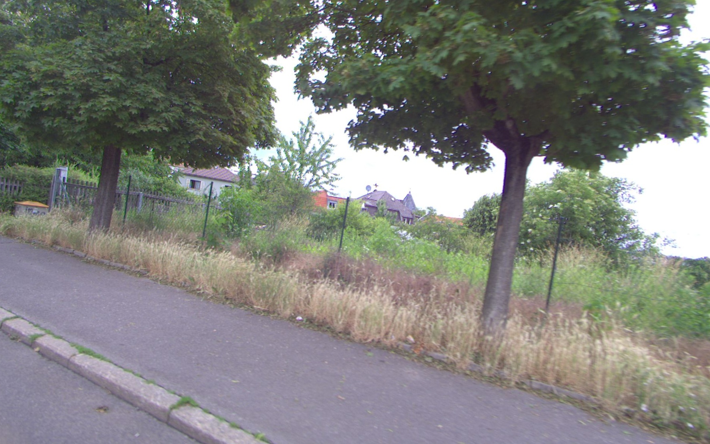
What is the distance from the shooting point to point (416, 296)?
5.54 m

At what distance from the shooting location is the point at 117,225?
9.41 metres

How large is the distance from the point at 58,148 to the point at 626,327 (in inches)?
399

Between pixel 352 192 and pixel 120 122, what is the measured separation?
48.7 feet

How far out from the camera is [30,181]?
13.5 meters

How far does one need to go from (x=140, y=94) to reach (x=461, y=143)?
491 centimetres

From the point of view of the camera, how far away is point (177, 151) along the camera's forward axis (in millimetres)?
6789

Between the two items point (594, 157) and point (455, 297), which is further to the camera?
point (455, 297)

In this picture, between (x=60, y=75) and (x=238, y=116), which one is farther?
(x=238, y=116)

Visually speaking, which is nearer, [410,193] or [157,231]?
[157,231]

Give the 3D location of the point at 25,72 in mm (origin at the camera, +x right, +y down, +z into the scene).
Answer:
(-5533, -2415, 6636)

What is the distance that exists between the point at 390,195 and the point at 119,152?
56.6 meters

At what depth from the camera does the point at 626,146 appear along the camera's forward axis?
10.9 feet

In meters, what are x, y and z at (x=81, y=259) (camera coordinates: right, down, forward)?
(-5.25, 0.69, 7.53)

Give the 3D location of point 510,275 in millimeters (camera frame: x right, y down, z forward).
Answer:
(1695, 565, 4278)

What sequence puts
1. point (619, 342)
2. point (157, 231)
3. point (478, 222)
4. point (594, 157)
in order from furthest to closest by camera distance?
point (478, 222)
point (157, 231)
point (619, 342)
point (594, 157)

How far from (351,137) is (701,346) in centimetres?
438

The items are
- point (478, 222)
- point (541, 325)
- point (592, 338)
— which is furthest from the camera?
point (478, 222)

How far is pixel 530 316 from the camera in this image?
4954mm

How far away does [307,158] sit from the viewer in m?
21.2

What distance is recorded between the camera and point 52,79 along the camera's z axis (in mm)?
6039

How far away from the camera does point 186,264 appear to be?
6.53 m

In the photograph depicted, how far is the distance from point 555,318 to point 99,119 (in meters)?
6.92
